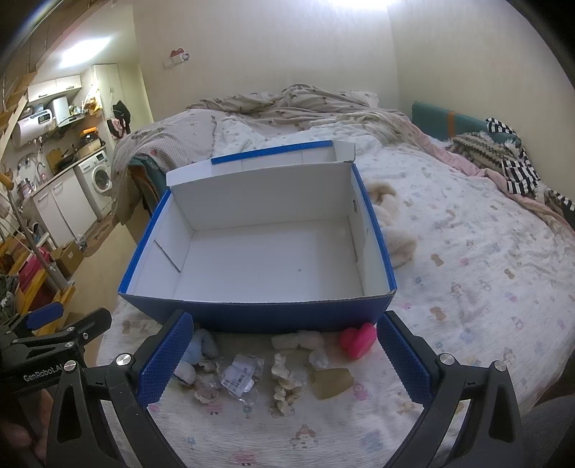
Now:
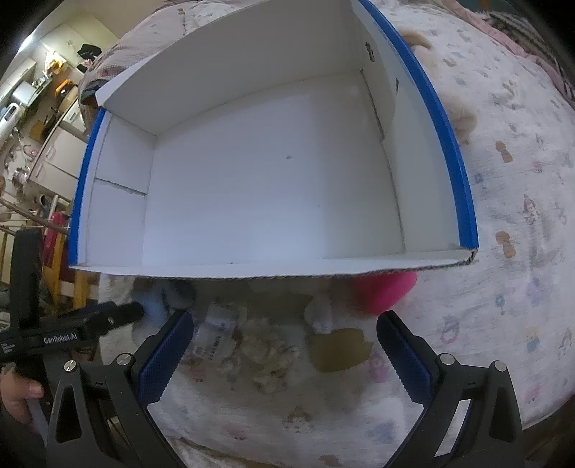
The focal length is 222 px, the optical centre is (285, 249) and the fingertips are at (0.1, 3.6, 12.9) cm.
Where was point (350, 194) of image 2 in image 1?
[336, 293]
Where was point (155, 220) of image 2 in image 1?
[187, 289]
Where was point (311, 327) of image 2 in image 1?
[314, 367]
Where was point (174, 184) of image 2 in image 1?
[209, 271]
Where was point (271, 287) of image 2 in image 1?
[285, 344]
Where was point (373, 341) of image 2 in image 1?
[354, 376]
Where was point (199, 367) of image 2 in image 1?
[216, 402]
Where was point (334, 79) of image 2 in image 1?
[329, 223]
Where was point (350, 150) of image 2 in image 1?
[337, 268]
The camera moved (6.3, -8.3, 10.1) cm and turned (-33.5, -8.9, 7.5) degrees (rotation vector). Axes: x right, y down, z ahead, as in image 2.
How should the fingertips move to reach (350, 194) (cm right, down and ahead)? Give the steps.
Match in image 1: (336, 293)
Lens distortion: too large to triangulate
Depth by eye ≈ 19.0 cm
Right of the camera ≈ 5.8 cm
Down from the camera ≈ -5.0 cm
From the fingertips = (right, down, depth) − fingertips = (5.8, -5.0, 19.0) − (0.1, 3.6, 12.9) = (5.7, -8.6, 6.1) cm
Is that point where the fingertips would close? no
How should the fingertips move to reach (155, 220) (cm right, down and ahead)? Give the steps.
Match in image 1: (187, 289)
Lens distortion: too large to triangulate
Depth by eye ≈ 27.1 cm
Right of the camera ≈ -18.3 cm
Down from the camera ≈ -4.1 cm
From the fingertips = (right, down, depth) − fingertips = (-18.3, -4.1, 27.1) − (0.1, 3.6, 12.9) = (-18.4, -7.7, 14.2) cm
Is that point where the fingertips would close? no
